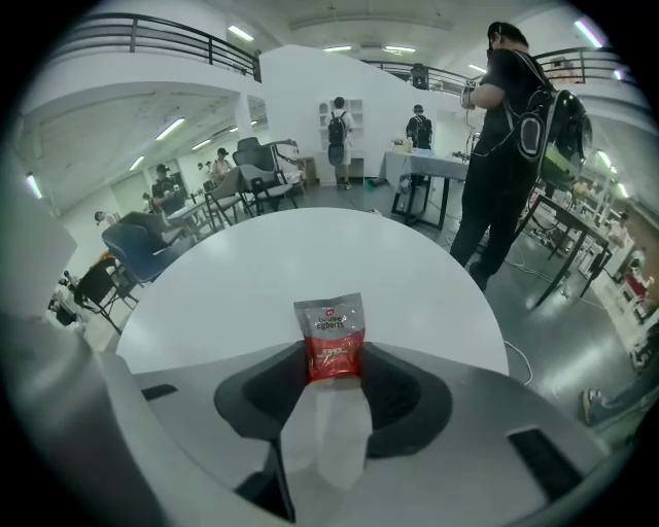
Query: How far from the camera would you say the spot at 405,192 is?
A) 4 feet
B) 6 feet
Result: A) 4 feet
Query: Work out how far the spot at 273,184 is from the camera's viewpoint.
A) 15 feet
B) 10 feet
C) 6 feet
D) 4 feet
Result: C) 6 feet
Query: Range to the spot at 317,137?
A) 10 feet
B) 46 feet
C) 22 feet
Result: A) 10 feet
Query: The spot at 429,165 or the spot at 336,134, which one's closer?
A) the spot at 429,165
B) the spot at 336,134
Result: A) the spot at 429,165
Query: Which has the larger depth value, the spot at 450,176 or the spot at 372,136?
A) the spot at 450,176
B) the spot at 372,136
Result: B) the spot at 372,136
